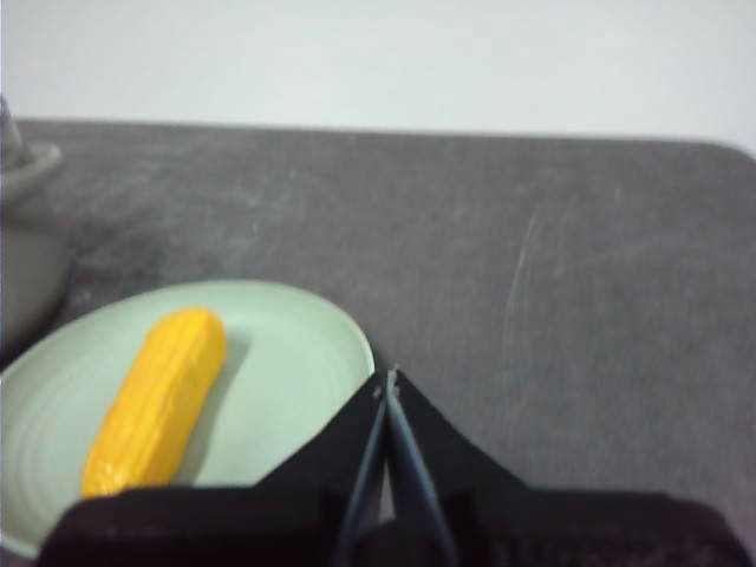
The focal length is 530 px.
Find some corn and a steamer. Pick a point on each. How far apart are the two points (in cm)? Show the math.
Corn: pixel (160, 396), depth ≈ 25.5 cm
Steamer: pixel (24, 238), depth ≈ 30.9 cm
Difference in the image plane ≈ 12.9 cm
Depth difference = 30.9 - 25.5 = 5.4 cm
Straight-line distance = sqrt(difference in the image plane^2 + depth difference^2) = sqrt(12.9^2 + 5.4^2) = 14.0 cm
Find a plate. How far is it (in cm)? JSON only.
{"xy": [295, 354], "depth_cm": 33.0}
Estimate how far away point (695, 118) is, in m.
0.70
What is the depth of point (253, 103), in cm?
78.1
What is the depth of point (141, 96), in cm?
80.1
